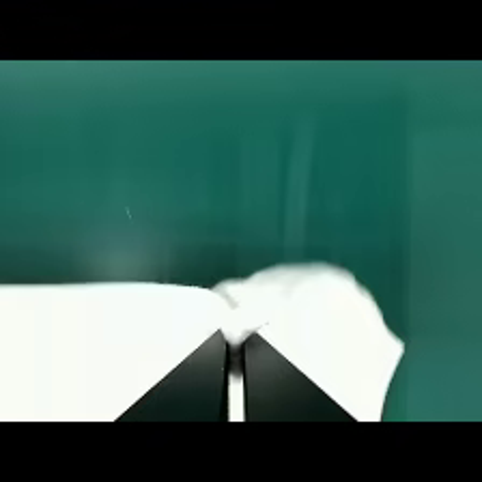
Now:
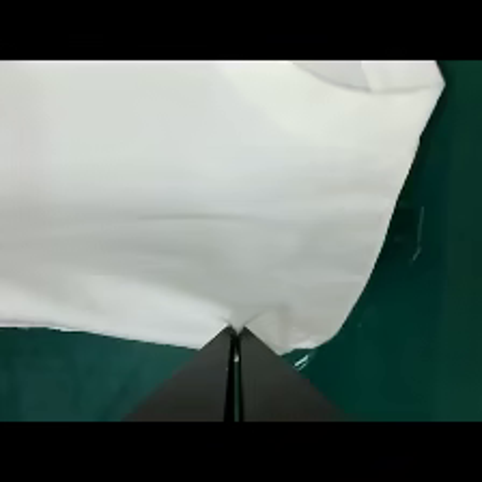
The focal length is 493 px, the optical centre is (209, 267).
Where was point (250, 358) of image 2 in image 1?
on the gripper
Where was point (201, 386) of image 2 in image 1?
on the gripper
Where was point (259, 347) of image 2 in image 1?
on the gripper
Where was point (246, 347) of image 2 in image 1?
on the gripper
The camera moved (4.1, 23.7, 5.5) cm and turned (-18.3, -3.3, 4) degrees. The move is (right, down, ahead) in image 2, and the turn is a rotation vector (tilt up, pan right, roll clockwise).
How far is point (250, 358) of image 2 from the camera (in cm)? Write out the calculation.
Same point in image 1: it moves with the camera, so can't triangulate
Depth by eye ≈ 13.8 cm
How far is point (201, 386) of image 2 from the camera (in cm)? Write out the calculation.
Same point in image 1: it moves with the camera, so can't triangulate
Depth by eye ≈ 11.9 cm
